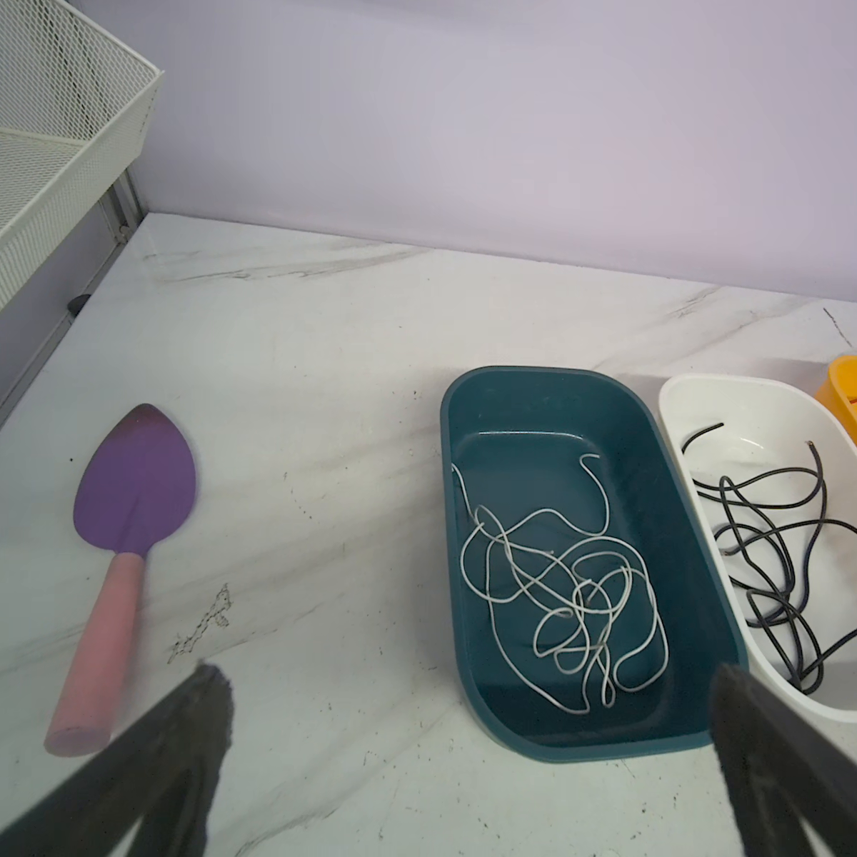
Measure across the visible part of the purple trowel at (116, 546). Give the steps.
Physical size: about 19.8 cm
Edge pixels: (45, 747), (164, 415)
Size in pixels = sqrt((164 - 45)^2 + (747 - 415)^2) = 353 px
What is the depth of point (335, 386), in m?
0.42
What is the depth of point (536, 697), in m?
0.29
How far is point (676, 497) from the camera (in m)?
0.33
